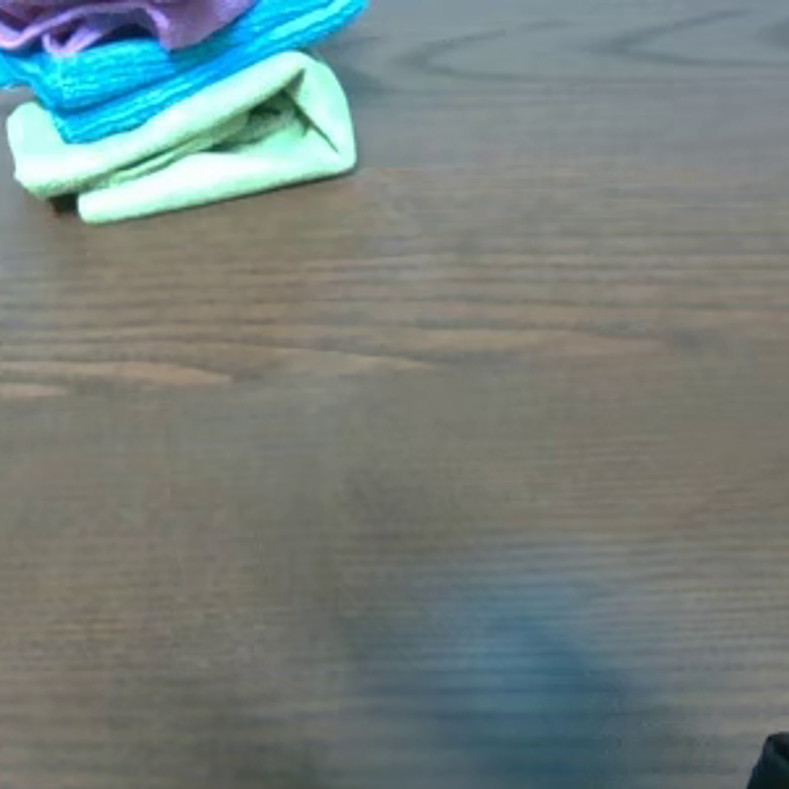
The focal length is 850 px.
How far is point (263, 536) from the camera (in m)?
0.27
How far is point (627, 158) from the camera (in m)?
0.40
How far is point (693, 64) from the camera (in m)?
0.45
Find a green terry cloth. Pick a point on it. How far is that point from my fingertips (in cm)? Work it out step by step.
Where the fingertips would meet: at (334, 774), depth ≈ 9.5 cm
Green terry cloth: at (247, 140), depth ≈ 39.1 cm
Forward = object depth − fingertip depth = 39.1 − 9.5 = 29.6 cm
Right of the fingertips ≈ -4.3 cm
Down from the fingertips ≈ -18.7 cm
Distance = √(forward² + right² + down²) = √(29.6² + (-4.3)² + (-18.7)²) = 35.3 cm
